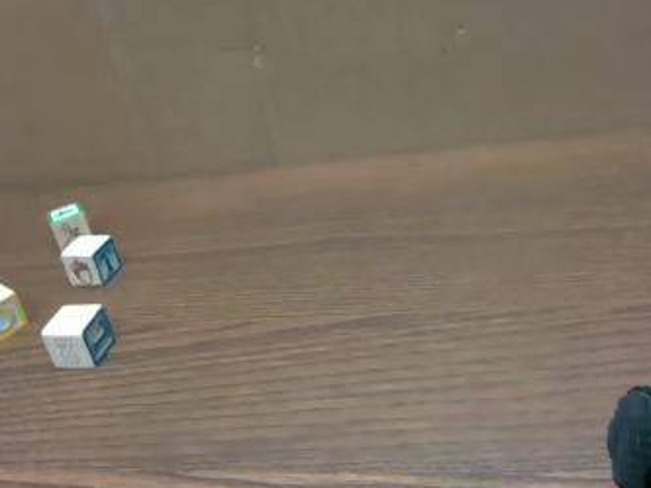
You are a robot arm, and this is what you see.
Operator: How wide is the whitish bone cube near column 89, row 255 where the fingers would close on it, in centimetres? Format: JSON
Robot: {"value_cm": 4}
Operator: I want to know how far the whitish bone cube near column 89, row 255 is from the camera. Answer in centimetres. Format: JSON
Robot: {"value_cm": 49}
